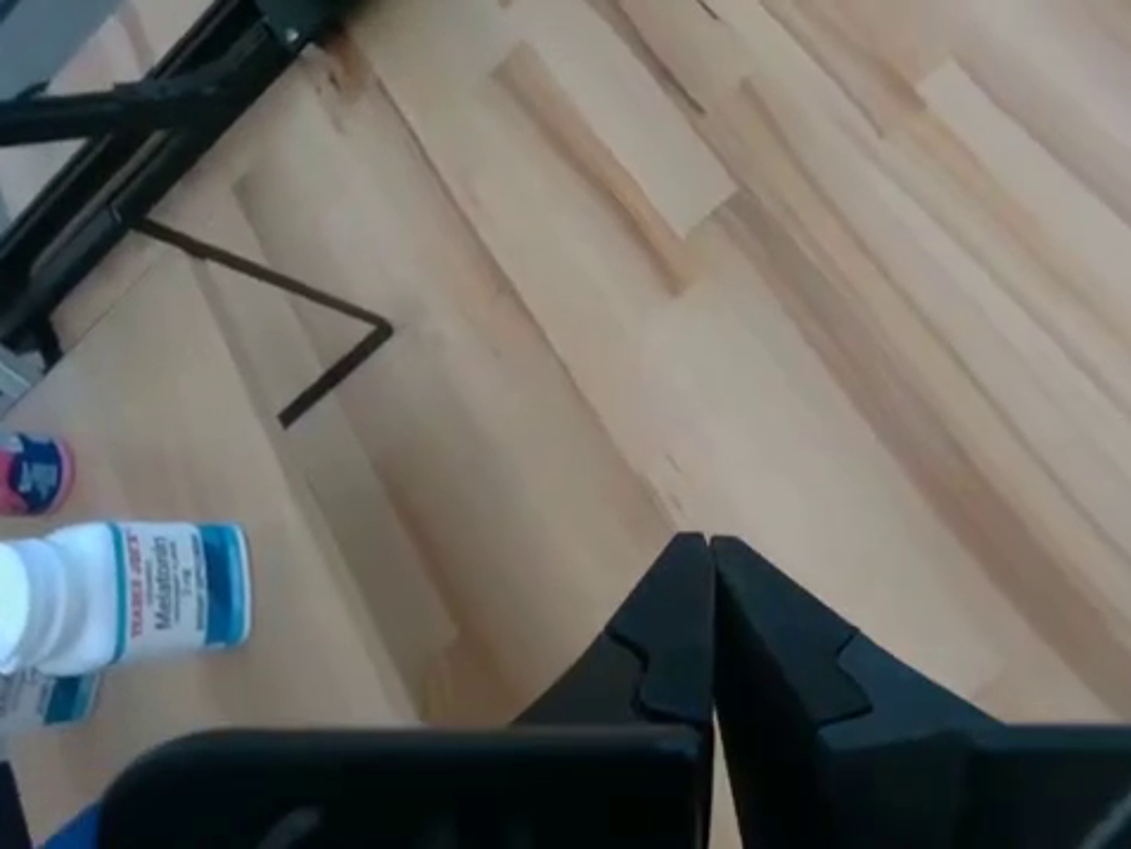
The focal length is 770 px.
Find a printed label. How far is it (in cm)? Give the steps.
Location: (181, 560)
Edges: (119, 592), (250, 592)
Apparent size = 250 - 119 = 131 px
Physical size ≈ 4.8 cm
Distance = focal length · physical size / apparent size = 770 · 4.8 / 131 = 28.2 cm
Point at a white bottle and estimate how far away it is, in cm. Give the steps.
Location: (96, 596)
Edges: (86, 524), (112, 661)
Apparent size = √((112 - 86)² + (661 - 524)²) = 139 px
Physical size ≈ 4.7 cm
Distance = focal length · physical size / apparent size = 770 · 4.7 / 139 = 26.0 cm
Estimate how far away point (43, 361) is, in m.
0.599
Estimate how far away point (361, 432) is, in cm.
48.4
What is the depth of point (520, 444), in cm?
44.2
